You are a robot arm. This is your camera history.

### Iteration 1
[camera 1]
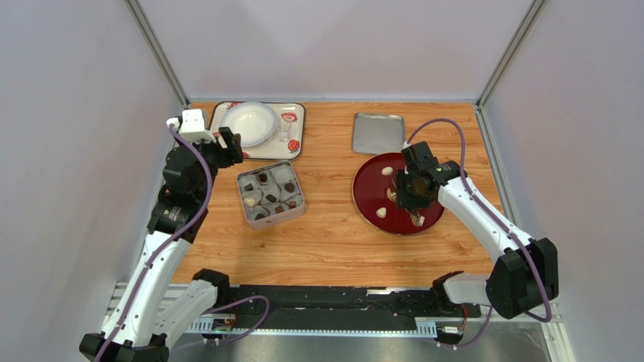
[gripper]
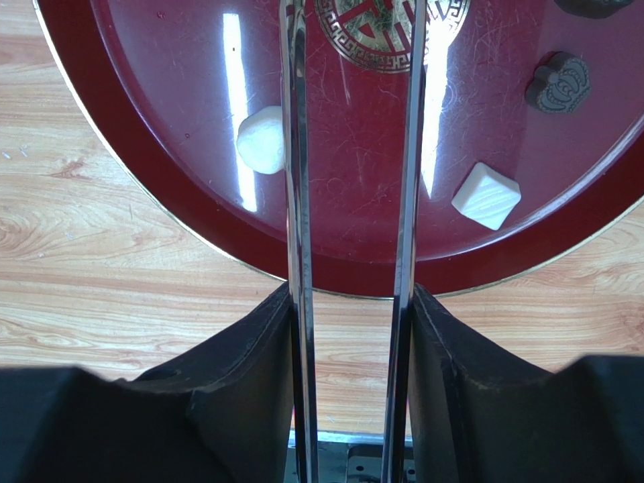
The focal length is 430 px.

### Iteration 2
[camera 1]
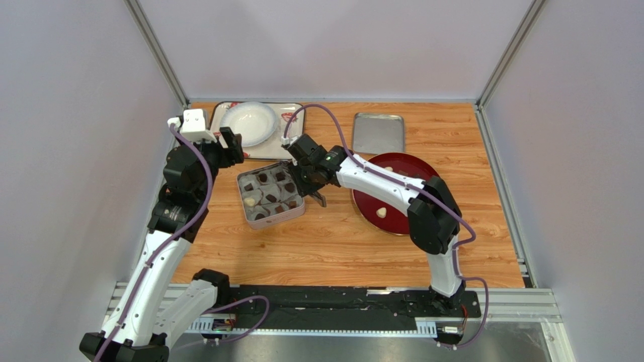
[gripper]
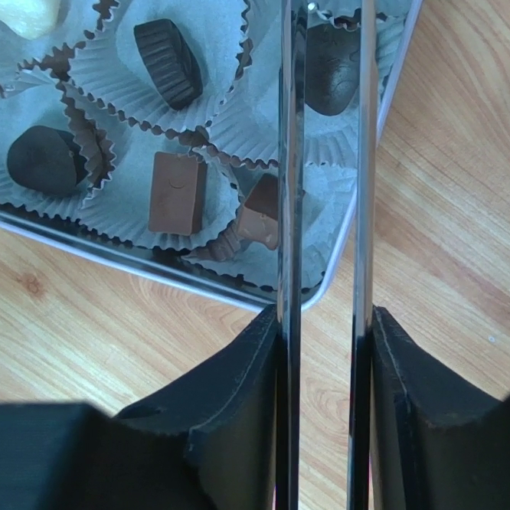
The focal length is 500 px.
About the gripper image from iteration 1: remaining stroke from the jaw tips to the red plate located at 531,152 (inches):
4
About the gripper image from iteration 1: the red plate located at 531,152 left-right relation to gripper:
right
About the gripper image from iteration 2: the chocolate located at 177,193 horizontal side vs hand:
left
